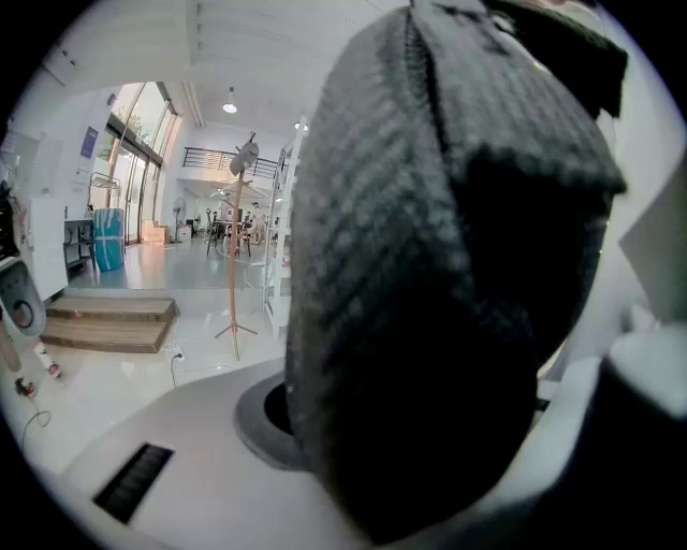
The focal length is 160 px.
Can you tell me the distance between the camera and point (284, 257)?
132.9 cm

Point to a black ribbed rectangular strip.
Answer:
(135, 480)

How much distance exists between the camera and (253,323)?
1573mm

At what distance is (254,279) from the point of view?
6.825 feet

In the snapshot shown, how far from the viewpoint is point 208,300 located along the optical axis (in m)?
1.505

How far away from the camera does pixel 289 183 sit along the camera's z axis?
3.786 feet

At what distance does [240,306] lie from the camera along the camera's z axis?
5.656 feet

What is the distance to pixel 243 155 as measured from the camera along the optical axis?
81.3 cm

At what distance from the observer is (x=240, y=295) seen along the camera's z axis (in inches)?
67.70
